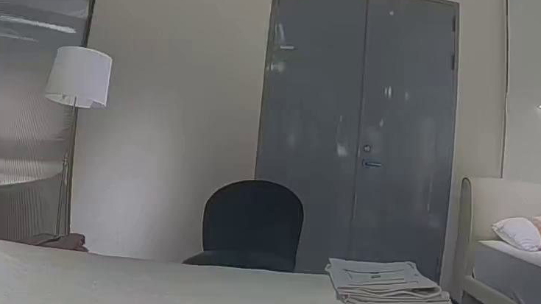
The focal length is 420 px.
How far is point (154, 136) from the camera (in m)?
2.74
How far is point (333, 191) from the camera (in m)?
2.93
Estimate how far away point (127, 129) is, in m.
2.71
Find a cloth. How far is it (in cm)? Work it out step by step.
Position in the image: (361, 284)
Edge pixels: (331, 281), (438, 286)
Apparent span = √((438 - 331)² + (286 - 281)²) = 107 px
Actual span ≈ 29.8 cm
Distance from the camera = focal length × actual span / apparent span = 420 × 29.8 / 107 = 117.0 cm
